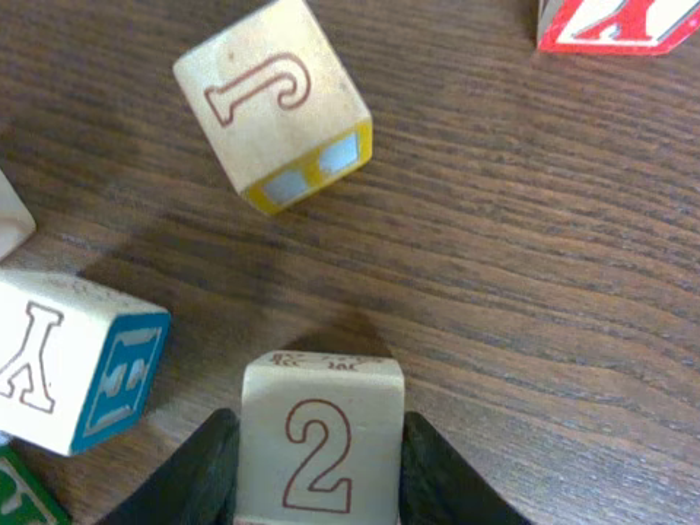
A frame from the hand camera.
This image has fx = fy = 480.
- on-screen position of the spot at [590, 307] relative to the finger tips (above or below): above
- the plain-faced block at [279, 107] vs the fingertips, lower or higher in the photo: higher
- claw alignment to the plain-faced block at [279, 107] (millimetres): left 7, then up 60
